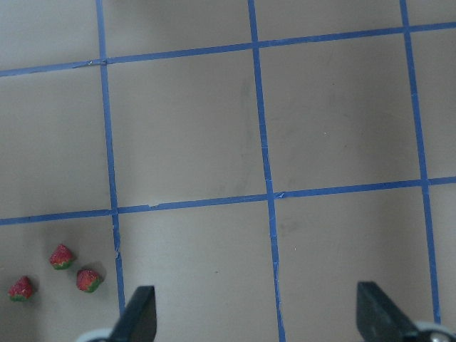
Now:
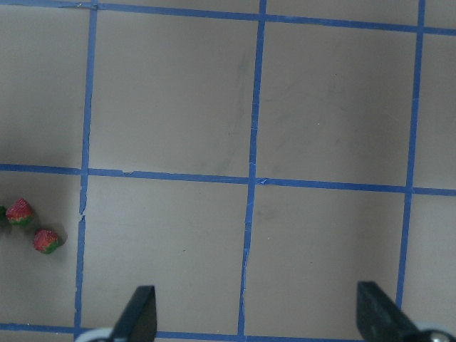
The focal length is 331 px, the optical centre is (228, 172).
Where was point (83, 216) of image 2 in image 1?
[118, 252]
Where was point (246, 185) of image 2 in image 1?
[265, 201]
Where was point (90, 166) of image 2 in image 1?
[118, 205]
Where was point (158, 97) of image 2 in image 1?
[172, 132]
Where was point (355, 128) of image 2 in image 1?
[360, 131]
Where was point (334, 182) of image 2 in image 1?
[349, 185]
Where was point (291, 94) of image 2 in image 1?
[294, 109]
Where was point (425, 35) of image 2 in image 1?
[411, 34]
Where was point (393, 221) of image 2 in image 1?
[415, 215]
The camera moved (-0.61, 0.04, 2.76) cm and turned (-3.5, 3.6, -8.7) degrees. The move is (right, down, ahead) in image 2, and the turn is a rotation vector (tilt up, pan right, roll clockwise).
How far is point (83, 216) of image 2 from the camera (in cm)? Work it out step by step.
Same point in image 1: (118, 252)
Lens distortion: small
With the camera's turn undone = (118, 252) rotated by (3.5, -3.6, 8.7) degrees = (86, 213)
Shift in x = 86 − 83 = 3 px, too small to triangulate
Estimated depth ≈ 48.2 cm
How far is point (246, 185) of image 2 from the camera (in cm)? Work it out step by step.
Same point in image 1: (265, 201)
Lens distortion: small
With the camera's turn undone = (265, 201) rotated by (3.5, -3.6, 8.7) degrees = (241, 184)
Shift in x = 241 − 246 = -5 px, too small to triangulate
Estimated depth ≈ 48.6 cm
